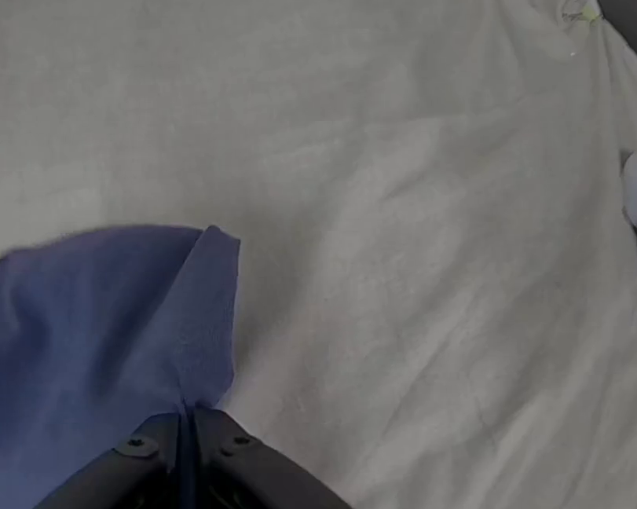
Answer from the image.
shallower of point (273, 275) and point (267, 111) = point (273, 275)
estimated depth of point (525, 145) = 293 mm
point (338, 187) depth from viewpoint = 245 mm
